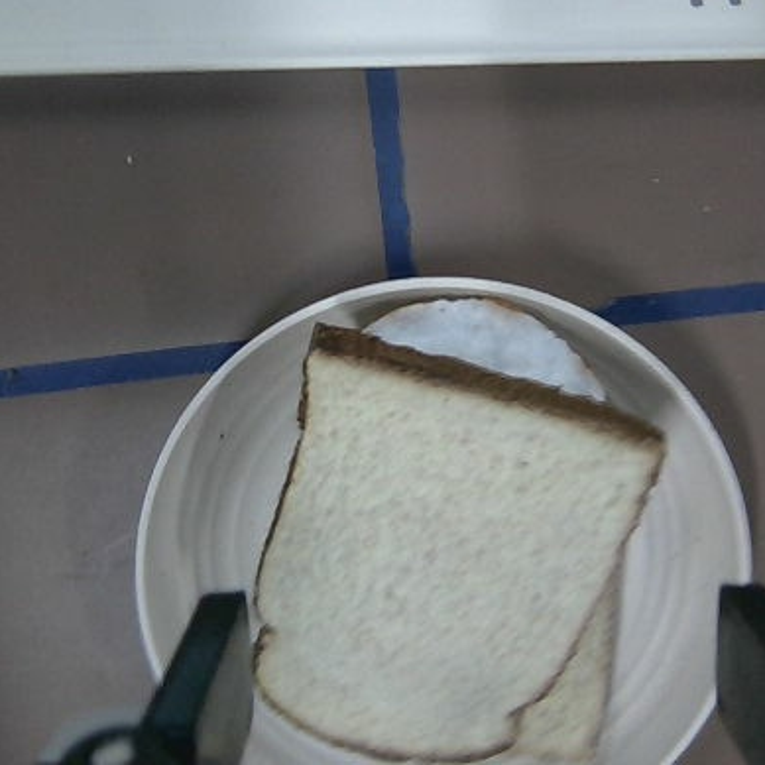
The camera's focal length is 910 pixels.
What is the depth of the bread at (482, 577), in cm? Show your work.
Physical span ≈ 10.0 cm
Endpoints: (278, 516), (593, 611)
Span in the image = √((593 - 278)² + (611 - 516)²) = 329 px
Distance = focal length × physical span / span in the image = 910 × 10.0 / 329 = 27.7 cm
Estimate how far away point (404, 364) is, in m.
0.26
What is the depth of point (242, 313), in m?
0.32
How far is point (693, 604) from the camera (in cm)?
31.1
